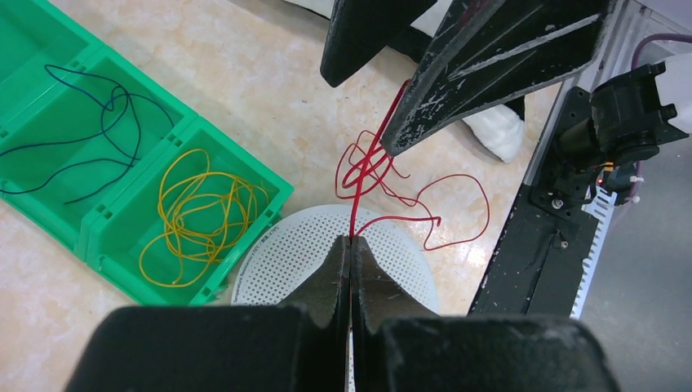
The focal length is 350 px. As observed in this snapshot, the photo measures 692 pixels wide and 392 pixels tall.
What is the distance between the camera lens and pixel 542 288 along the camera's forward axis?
43.5 centimetres

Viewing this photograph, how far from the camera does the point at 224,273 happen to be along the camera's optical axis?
319mm

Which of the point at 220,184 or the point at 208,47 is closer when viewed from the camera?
the point at 220,184

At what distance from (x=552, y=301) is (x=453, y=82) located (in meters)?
0.414

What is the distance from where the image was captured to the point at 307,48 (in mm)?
472

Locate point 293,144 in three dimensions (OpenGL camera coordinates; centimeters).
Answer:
(-7.2, 6.5, -43.8)

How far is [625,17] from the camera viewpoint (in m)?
0.565

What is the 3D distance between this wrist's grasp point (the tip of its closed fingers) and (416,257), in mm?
225

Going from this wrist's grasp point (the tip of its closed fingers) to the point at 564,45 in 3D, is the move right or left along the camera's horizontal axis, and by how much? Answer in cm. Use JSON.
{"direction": "right", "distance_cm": 7.4}

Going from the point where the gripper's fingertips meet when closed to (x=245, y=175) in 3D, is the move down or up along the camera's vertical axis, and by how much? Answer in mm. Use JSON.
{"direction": "up", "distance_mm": 41}

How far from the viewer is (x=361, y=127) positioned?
1.498 ft

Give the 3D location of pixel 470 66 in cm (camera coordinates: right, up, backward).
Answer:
(3.9, 4.3, -11.6)

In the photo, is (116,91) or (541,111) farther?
(541,111)

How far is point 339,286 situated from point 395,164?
371 mm

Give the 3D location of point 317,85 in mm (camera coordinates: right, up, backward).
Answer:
(-45, 145, -462)

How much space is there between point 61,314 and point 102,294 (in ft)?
0.135

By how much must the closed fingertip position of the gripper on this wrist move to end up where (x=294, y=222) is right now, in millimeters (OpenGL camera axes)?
(-56, -7, -201)

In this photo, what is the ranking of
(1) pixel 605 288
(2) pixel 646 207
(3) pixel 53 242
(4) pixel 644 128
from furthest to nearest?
(2) pixel 646 207, (1) pixel 605 288, (3) pixel 53 242, (4) pixel 644 128

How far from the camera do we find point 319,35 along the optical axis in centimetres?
47.9

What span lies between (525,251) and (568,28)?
390mm

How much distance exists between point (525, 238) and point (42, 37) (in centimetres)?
62.8

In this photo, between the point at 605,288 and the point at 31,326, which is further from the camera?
the point at 605,288

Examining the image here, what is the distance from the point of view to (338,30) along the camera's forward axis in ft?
0.471

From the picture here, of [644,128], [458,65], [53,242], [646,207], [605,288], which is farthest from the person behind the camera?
[646,207]

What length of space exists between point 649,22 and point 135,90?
0.762 metres

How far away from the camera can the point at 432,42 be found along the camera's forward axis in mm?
108

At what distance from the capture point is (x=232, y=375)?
30mm
